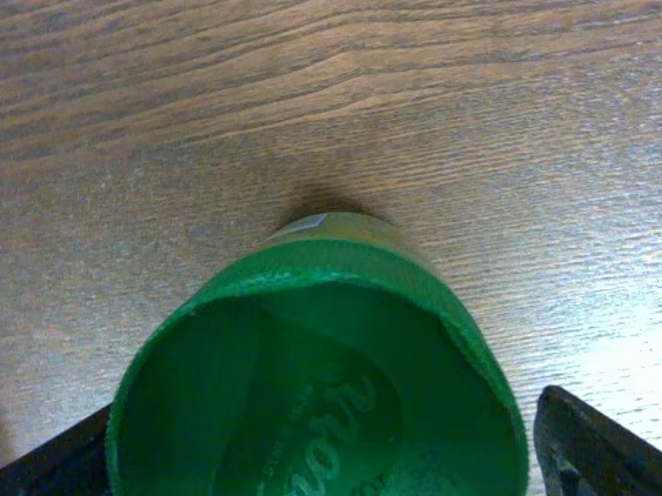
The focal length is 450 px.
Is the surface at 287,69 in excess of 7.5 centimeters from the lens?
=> yes
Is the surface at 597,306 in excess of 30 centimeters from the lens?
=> no
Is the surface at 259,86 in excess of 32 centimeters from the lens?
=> no
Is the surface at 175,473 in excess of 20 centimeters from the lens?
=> no
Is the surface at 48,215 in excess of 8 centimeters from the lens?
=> yes
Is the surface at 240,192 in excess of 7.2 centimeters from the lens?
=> yes
